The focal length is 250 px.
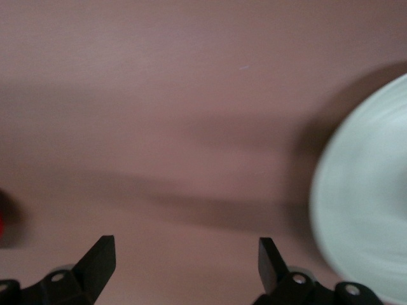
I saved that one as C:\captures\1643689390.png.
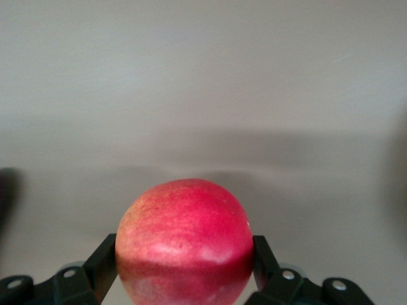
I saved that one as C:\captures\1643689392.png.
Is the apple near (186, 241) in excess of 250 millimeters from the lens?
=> Nope
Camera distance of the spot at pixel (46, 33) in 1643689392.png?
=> Approximately 211 millimeters
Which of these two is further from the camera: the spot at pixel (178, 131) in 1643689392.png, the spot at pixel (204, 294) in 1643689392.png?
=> The spot at pixel (178, 131) in 1643689392.png
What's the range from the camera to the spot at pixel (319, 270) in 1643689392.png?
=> Approximately 244 millimeters
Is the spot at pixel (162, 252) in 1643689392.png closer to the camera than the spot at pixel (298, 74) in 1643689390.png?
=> Yep
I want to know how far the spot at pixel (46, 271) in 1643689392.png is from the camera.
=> Approximately 249 millimeters
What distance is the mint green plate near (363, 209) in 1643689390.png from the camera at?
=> Approximately 236 millimeters
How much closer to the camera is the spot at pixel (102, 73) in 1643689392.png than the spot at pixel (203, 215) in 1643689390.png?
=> 42 millimeters
